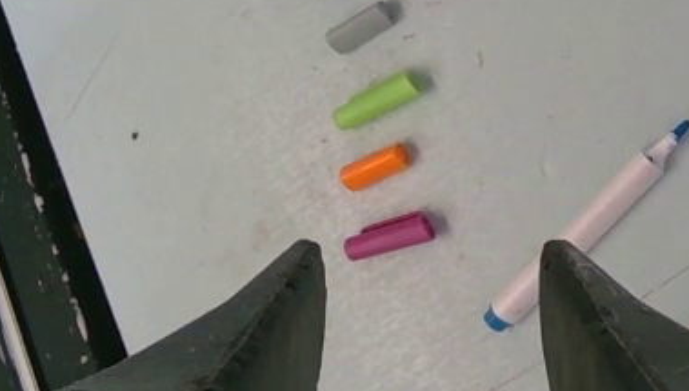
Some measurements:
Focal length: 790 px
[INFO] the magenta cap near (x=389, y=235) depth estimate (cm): 34.0
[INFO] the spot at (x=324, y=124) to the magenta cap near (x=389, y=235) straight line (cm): 6.6
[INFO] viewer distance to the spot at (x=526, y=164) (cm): 31.8
